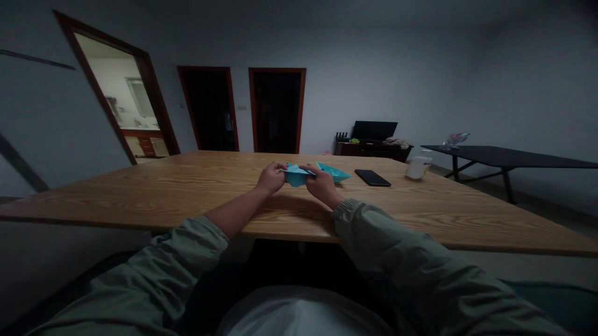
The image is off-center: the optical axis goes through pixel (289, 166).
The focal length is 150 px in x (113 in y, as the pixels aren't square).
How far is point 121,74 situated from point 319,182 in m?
3.335

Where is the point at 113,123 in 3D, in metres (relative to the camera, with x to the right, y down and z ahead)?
(-1.736, -0.562, 1.439)

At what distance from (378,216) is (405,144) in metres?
2.750

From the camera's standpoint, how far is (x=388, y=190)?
1.614 feet

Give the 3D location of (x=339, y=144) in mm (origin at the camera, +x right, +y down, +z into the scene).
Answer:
(856, -480, 2506)

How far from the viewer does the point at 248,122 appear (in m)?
2.457

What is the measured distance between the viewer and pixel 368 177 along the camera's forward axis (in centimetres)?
58.0

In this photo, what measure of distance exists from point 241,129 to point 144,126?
1974mm

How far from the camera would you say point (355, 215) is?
28.0cm

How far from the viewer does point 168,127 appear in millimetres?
2141

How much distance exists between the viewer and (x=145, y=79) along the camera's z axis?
1.705 meters

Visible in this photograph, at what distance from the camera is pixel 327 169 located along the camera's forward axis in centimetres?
56.4

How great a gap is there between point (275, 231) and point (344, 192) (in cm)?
27.3

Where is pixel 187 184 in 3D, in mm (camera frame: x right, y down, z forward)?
(-333, 81, 480)

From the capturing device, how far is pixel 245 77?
7.093 ft

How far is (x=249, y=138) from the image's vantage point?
100.53 inches

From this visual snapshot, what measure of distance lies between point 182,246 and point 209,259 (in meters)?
0.048
